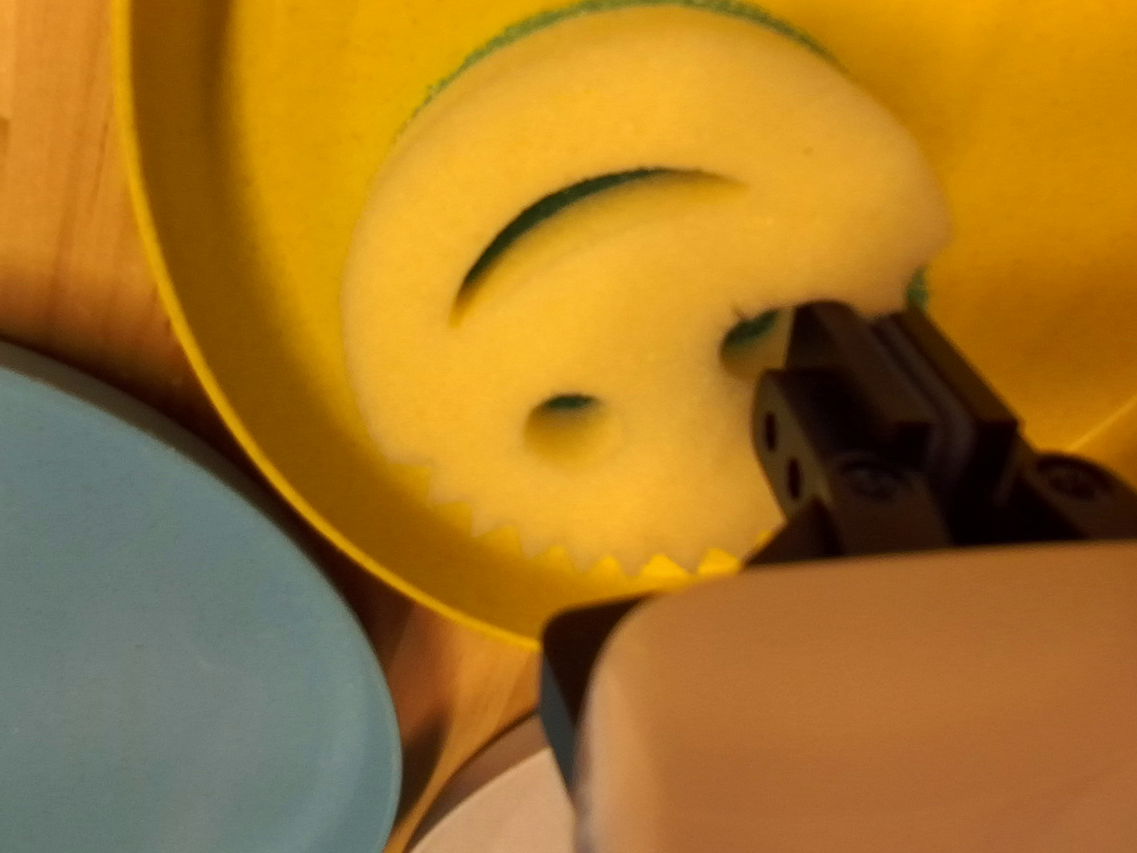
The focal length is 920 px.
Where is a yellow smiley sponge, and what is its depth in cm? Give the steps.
Location: (647, 182)
Edges: (472, 525), (772, 21)
Size in pixels = √((772 - 472)² + (525 - 21)²) = 587 px
Real size ≈ 9.9 cm
Distance = focal length × real size / size in pixels = 920 × 9.9 / 587 = 15.5 cm
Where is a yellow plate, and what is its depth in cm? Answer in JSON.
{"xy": [1086, 52], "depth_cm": 17.4}
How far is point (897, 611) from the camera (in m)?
0.07
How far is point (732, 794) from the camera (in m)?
0.06
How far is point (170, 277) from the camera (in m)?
0.16
